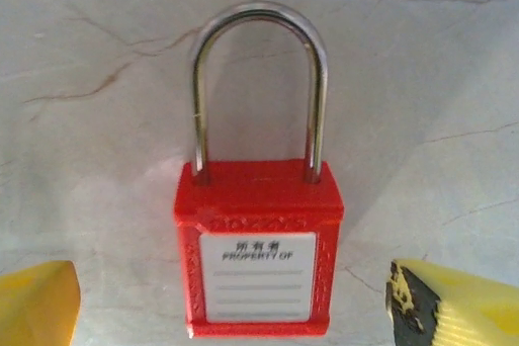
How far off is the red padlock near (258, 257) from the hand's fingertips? The gap is 0.9 centimetres.
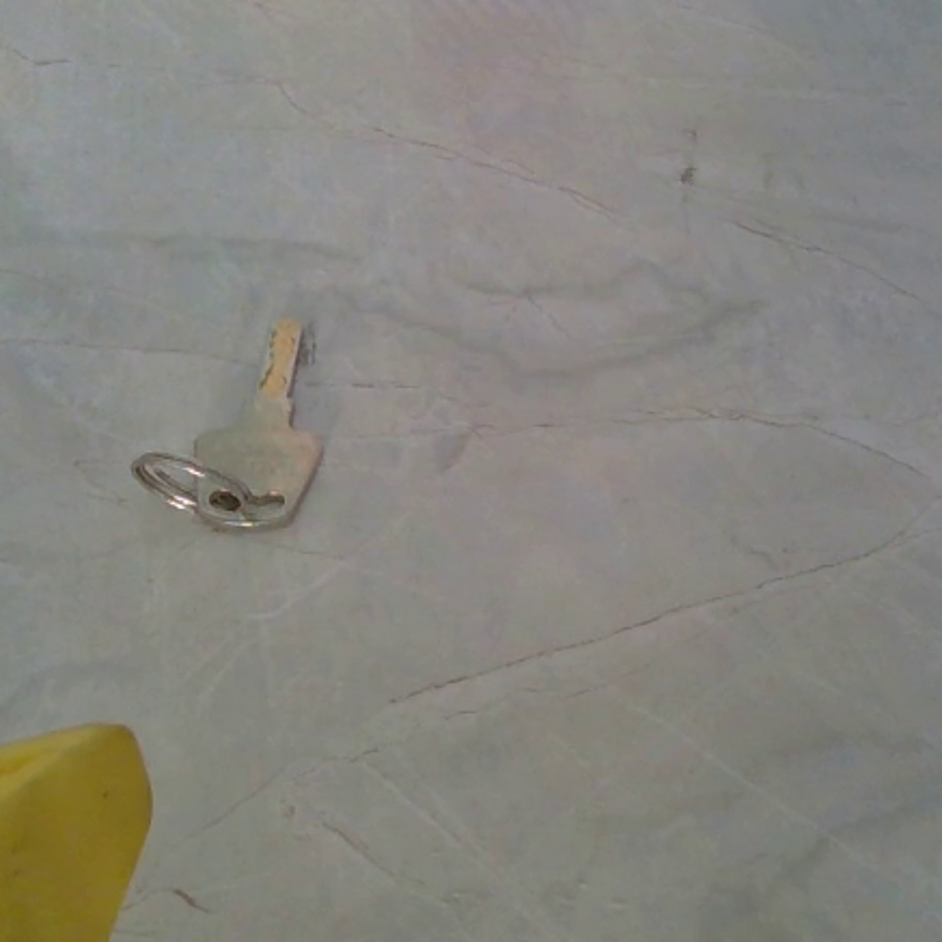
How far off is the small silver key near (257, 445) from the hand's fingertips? The gap is 10.6 centimetres.
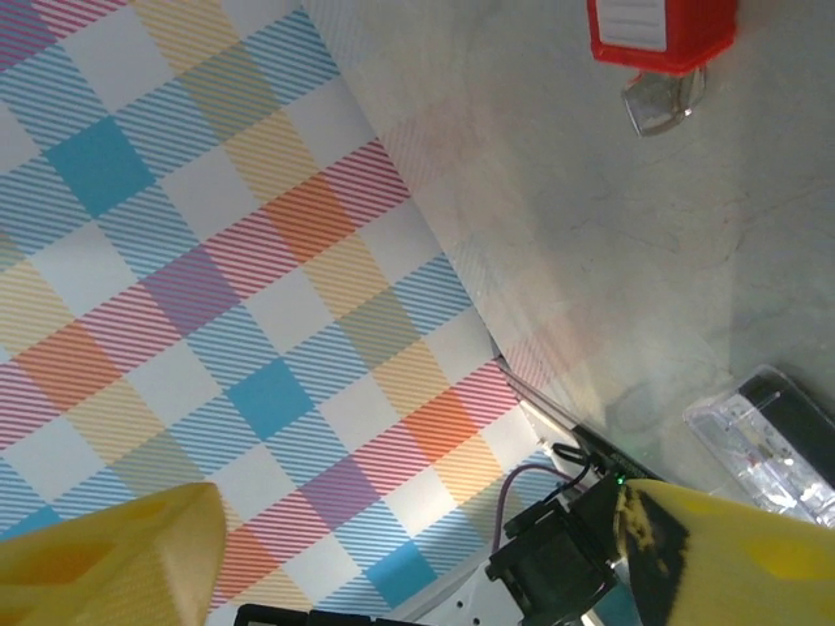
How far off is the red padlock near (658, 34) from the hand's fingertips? The gap is 14.2 centimetres.
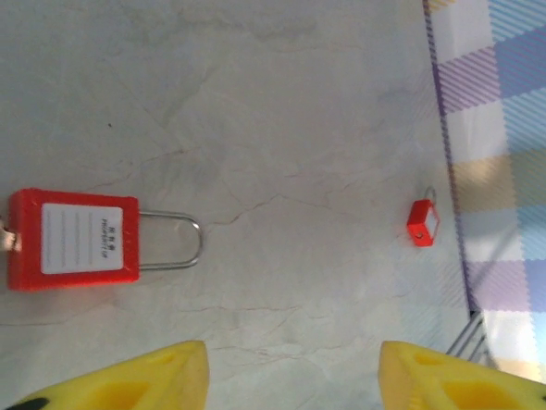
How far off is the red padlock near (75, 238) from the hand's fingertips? The gap is 10.5 centimetres.
